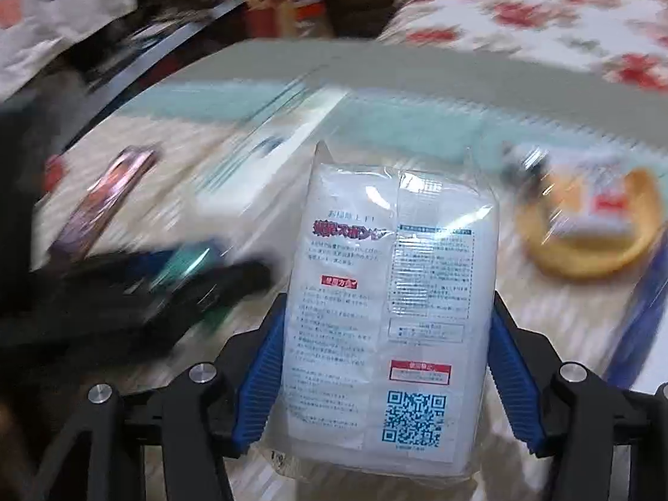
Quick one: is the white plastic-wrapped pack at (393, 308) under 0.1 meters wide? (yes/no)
Yes

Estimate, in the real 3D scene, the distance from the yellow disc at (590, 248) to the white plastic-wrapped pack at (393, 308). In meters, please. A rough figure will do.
Roughly 0.13 meters

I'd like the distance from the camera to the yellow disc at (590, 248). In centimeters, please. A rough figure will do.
Roughly 17 centimeters

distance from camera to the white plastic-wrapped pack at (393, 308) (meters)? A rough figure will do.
Roughly 0.10 meters

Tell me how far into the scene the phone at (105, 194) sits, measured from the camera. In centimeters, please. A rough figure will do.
Roughly 31 centimeters

